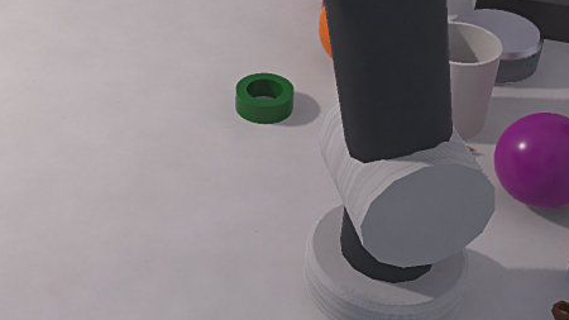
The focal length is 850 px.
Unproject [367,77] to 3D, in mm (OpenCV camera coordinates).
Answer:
(43, -43, 457)

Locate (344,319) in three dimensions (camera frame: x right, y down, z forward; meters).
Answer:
(0.038, 0.103, 0.562)

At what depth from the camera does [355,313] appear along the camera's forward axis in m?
0.553

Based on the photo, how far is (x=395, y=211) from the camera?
0.497 metres

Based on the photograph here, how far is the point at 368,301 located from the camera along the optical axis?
547 millimetres

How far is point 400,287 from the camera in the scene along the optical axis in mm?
557

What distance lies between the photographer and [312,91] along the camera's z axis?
0.780 meters

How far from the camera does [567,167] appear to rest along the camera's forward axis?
24.72 inches

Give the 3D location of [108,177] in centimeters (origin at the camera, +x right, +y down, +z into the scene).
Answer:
(-14.1, 1.4, 67.4)

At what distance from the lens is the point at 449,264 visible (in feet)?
1.887

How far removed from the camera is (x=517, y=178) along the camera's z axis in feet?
2.104

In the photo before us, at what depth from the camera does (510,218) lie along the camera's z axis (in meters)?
0.665
